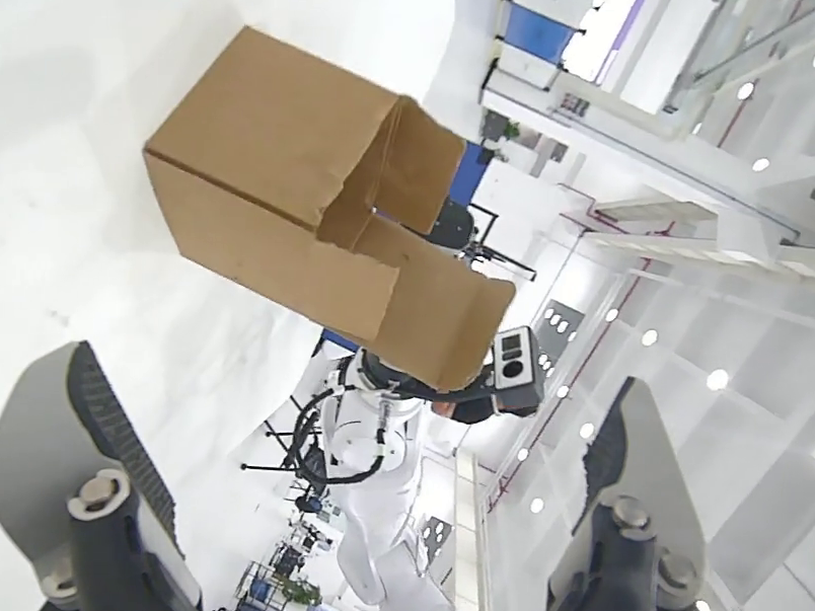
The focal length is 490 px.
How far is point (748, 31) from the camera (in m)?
5.118
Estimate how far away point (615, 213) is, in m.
7.202
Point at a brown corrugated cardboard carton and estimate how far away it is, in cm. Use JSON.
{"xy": [284, 166], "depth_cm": 19.9}
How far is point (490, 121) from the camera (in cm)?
683.3
